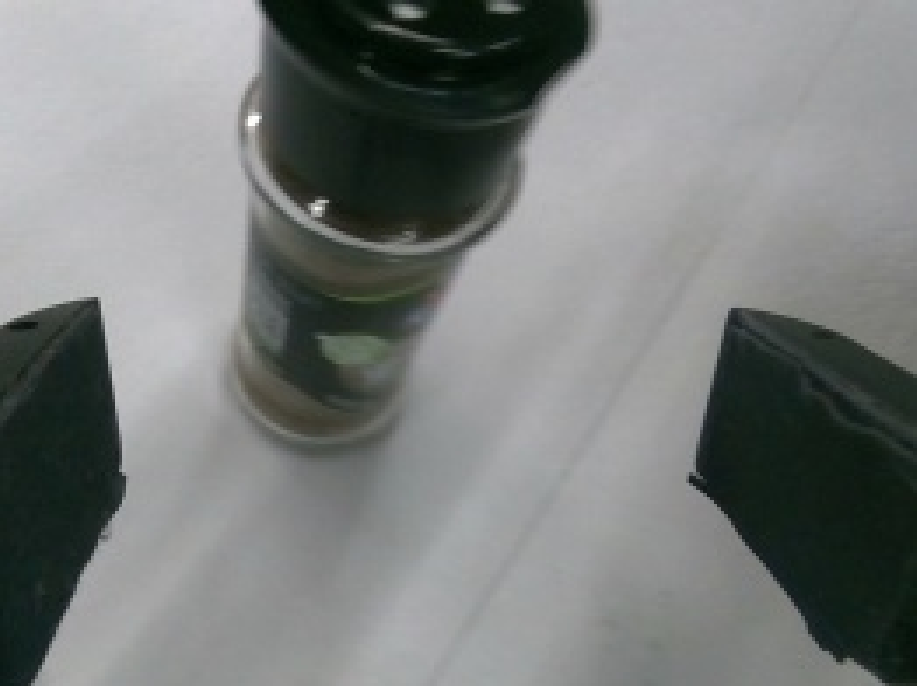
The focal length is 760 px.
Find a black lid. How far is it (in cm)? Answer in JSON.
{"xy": [404, 78], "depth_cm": 8.3}
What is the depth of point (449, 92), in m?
0.084
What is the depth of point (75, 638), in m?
0.148
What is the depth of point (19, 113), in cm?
19.7
